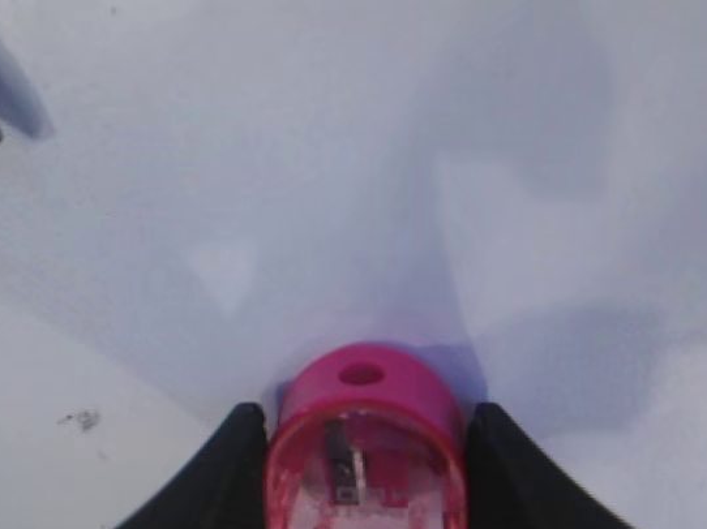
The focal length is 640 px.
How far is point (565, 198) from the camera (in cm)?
10.4
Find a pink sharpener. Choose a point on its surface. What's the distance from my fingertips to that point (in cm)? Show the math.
Where the fingertips would meet: pixel (363, 421), depth ≈ 12.1 cm
Pink sharpener: pixel (364, 474), depth ≈ 10.9 cm
Ahead = object depth − fingertip depth = 10.9 − 12.1 = -1.2 cm
Right of the fingertips ≈ 0.0 cm
Down from the fingertips ≈ 0.7 cm
Total distance = √(ahead² + right² + down²) = √((-1.2)² + 0.0² + 0.7²) = 1.4 cm
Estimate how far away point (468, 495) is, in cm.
10.9
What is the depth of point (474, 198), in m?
0.105
